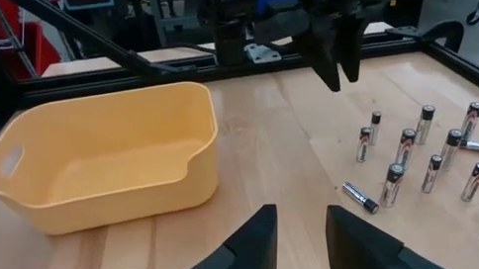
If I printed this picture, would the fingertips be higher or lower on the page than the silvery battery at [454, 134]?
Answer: Lower
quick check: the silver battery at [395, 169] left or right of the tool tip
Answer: Right
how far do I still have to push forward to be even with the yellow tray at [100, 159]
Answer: 27.5 centimeters
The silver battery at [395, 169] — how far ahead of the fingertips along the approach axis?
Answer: 17.4 centimeters
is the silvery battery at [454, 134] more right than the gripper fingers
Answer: Yes
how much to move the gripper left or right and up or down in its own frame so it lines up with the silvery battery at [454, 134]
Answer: 17.5 centimeters right / 3.7 centimeters down
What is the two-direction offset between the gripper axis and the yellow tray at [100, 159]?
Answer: 22.6 centimeters left / 8.5 centimeters down
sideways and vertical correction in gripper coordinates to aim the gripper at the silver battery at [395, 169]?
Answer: 10.0 centimeters right / 5.6 centimeters down
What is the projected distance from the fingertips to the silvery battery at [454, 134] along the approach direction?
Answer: 22.0 centimeters
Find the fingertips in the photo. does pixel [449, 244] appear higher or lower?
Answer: Lower
